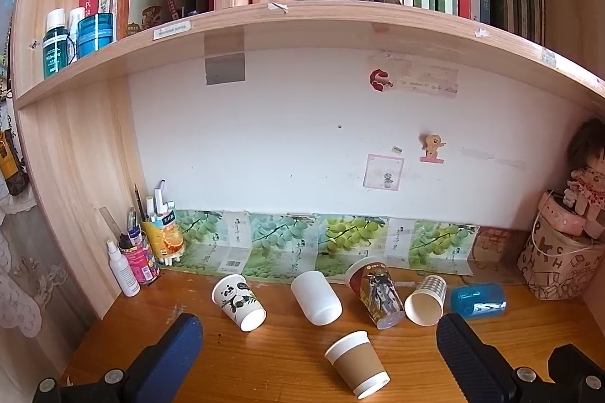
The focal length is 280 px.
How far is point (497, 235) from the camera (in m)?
0.58
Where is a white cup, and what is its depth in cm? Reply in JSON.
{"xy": [319, 303], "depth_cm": 45.9}
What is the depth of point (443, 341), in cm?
9.9
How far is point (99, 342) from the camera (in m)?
0.40
